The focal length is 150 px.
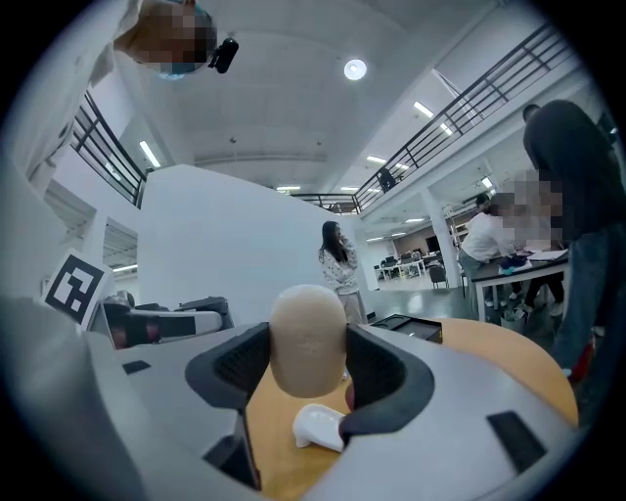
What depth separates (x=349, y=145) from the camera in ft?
13.386

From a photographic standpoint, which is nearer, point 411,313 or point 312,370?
point 312,370

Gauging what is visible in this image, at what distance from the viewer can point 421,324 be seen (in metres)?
0.486

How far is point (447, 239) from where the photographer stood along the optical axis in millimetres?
2319

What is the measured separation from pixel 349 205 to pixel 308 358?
4845 mm

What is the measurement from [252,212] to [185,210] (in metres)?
0.994

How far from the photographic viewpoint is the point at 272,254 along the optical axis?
203.2 cm

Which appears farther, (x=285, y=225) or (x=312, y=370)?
(x=285, y=225)

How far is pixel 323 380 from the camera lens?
0.272 feet

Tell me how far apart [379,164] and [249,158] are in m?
4.590

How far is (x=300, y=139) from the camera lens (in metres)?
3.962

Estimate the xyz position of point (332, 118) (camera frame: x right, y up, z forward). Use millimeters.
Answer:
(593, 3880, 3468)

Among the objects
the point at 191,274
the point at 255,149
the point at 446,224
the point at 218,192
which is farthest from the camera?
the point at 255,149

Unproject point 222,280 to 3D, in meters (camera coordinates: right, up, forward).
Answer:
(-1.156, -0.381, 1.727)

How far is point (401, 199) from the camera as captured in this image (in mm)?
3144

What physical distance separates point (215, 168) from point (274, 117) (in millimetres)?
2528

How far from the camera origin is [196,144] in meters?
3.045

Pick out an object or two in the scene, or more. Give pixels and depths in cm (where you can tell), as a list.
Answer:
- soap [308,338]: 8.5 cm
- dish [319,427]
